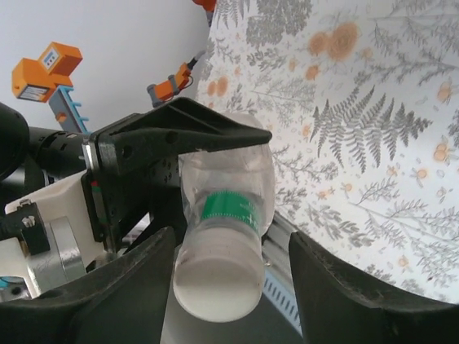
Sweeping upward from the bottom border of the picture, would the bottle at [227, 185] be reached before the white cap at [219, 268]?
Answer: No
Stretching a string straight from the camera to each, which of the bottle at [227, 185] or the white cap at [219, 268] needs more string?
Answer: The bottle
